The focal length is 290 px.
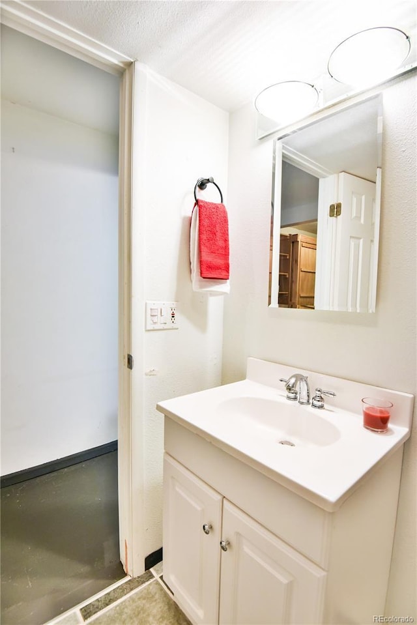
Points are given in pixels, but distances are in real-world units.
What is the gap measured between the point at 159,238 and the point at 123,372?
606mm

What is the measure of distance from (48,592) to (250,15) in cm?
226

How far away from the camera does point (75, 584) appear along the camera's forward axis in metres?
1.21

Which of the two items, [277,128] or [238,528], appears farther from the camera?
[277,128]

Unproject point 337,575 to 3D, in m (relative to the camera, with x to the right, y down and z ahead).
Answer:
(0.29, 0.60, 0.66)

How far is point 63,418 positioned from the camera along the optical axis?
6.66 feet

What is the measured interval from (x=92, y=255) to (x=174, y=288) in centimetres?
106

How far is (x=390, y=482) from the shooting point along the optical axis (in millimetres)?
863

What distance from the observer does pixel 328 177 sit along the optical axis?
3.70 ft

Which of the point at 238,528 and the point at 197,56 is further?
the point at 197,56

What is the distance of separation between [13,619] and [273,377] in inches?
52.4

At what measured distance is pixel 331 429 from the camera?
937 millimetres

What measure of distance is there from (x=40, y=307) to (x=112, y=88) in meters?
1.33

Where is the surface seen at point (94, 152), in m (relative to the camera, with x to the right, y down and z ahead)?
(-0.80, -1.12, 2.03)

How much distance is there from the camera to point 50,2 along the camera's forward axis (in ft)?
3.01

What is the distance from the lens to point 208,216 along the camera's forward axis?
51.6 inches

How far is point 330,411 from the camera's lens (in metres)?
1.03

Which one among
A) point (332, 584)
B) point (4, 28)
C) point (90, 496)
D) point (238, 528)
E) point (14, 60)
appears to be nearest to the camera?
point (332, 584)

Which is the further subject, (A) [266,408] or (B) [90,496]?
(B) [90,496]

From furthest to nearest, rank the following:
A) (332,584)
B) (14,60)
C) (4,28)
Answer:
(14,60) > (4,28) > (332,584)

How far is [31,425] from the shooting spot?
1.90 m

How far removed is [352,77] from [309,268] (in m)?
0.66

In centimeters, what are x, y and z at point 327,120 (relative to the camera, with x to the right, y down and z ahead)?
(46, -74, 111)
